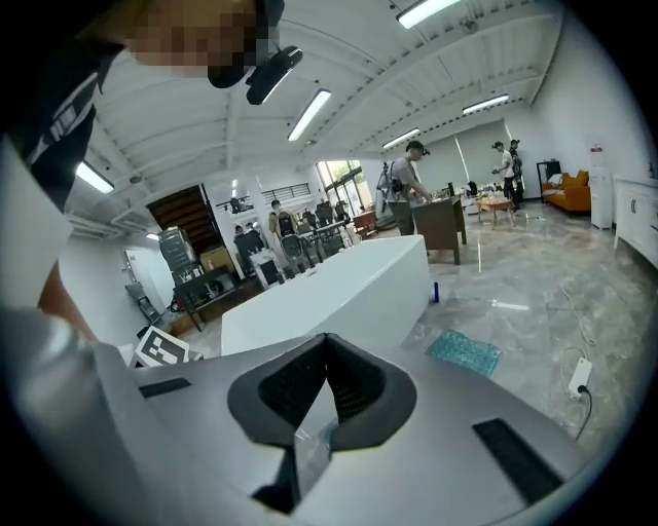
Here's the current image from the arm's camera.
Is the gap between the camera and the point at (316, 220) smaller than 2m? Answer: no
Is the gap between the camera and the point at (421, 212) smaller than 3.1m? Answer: yes
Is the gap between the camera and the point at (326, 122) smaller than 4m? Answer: yes
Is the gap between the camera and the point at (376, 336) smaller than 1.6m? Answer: yes
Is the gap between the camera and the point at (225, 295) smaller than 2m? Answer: no
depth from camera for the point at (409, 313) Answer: approx. 951mm
